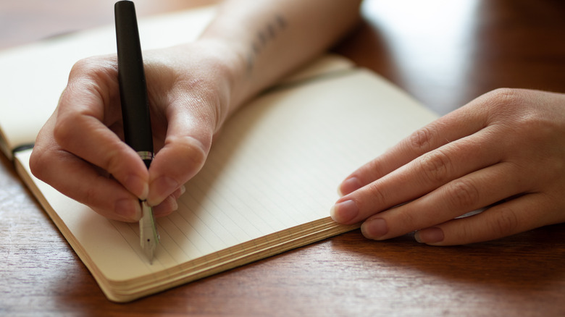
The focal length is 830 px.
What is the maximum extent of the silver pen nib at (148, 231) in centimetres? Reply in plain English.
At its longest, the silver pen nib at (148, 231) measures roughly 2.7 centimetres.
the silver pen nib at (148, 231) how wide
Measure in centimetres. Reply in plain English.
The physical width of the silver pen nib at (148, 231) comes out to 0.8 centimetres.
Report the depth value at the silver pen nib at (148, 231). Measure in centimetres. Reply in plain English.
The distance between the lens and the silver pen nib at (148, 231) is 35.9 centimetres.
